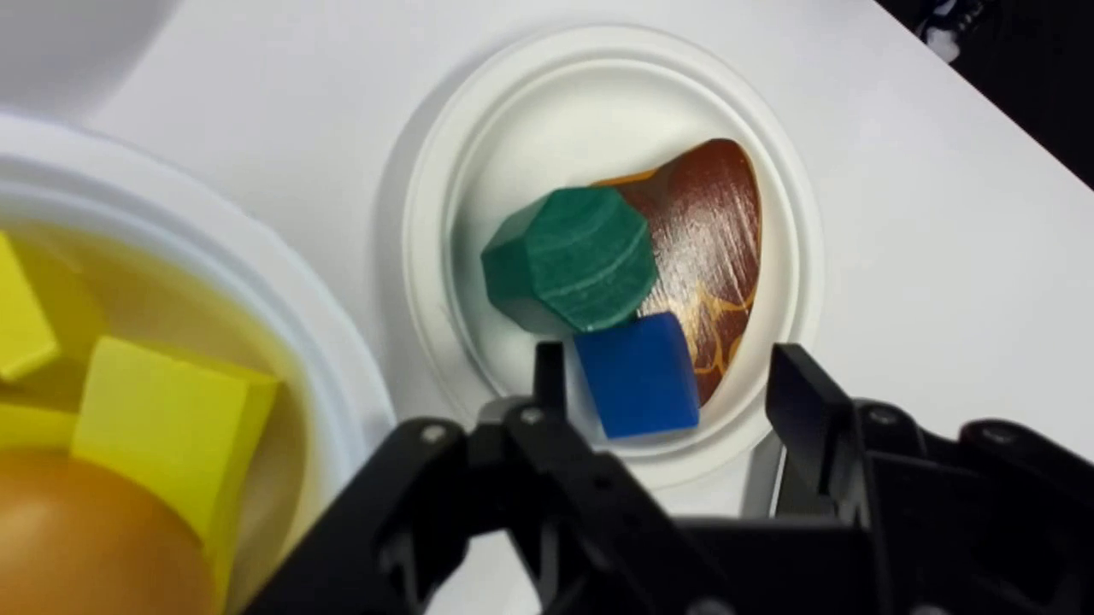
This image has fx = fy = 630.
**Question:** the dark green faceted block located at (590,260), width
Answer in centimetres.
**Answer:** ~5.2 centimetres

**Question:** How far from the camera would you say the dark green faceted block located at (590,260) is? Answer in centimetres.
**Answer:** ~16.8 centimetres

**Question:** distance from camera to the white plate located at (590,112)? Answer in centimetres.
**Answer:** ~20.6 centimetres

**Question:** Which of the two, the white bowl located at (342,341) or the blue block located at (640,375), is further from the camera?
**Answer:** The blue block

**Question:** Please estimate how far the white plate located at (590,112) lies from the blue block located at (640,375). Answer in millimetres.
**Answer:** ~88 millimetres

